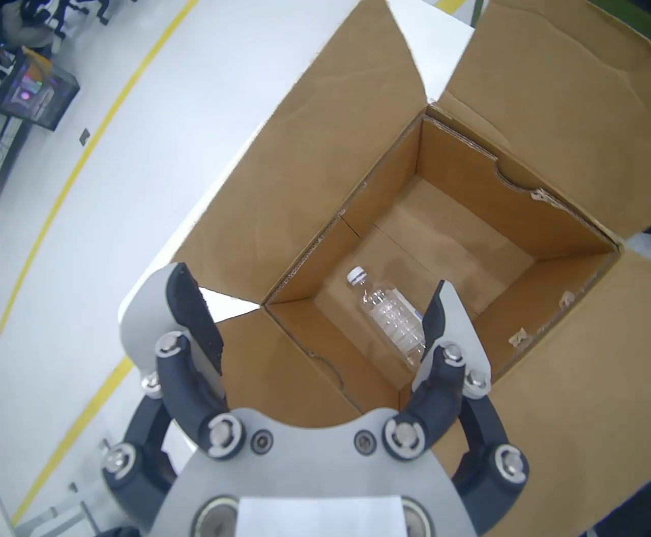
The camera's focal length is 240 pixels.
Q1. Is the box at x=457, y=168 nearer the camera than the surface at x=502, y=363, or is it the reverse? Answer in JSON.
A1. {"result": "surface at x=502, y=363"}

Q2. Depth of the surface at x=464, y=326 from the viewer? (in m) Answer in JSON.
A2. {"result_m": 0.098}

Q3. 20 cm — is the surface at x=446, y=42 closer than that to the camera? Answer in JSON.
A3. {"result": false}

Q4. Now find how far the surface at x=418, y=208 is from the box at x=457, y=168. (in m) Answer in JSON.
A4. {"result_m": 0.103}

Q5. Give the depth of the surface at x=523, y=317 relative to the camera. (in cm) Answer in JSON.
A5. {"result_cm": 25.9}

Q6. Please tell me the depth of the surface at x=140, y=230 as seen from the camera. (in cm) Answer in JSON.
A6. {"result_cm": 146.6}

